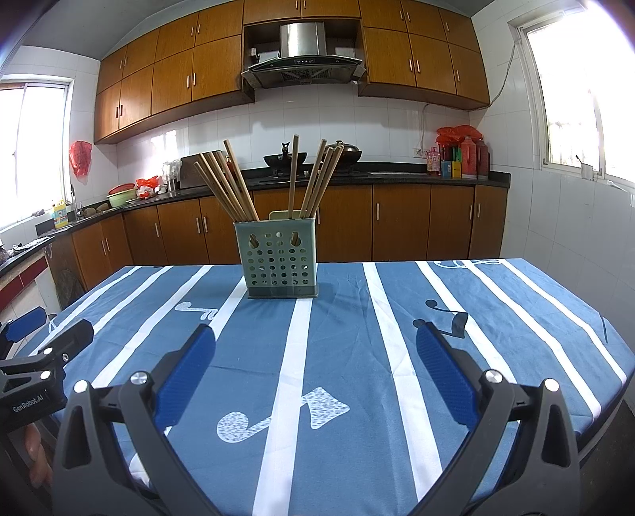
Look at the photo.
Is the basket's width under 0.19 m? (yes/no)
Yes
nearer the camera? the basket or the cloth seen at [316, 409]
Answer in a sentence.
The cloth is the nearer one.
